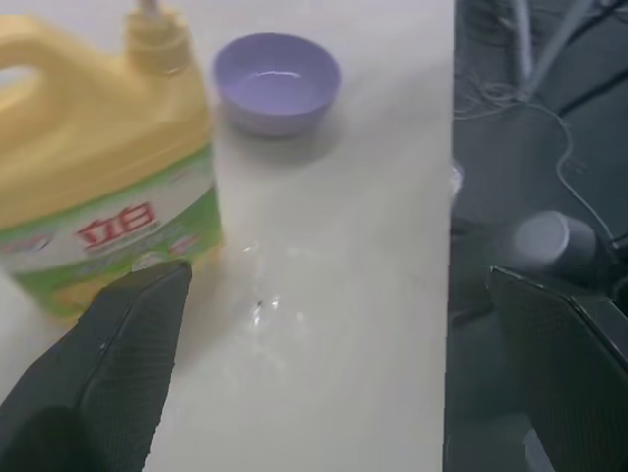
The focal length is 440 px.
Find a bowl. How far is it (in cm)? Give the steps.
Location: (277, 79)
Endpoints: (217, 84), (340, 84)
Span in pixels = 340 − 217 = 123 px
Real span ≈ 11.9 cm
Distance = focal length × real span / span in pixels = 440 × 11.9 / 123 = 42.6 cm
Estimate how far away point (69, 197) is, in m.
0.20
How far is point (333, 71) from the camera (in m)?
0.44
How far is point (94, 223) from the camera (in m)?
0.21
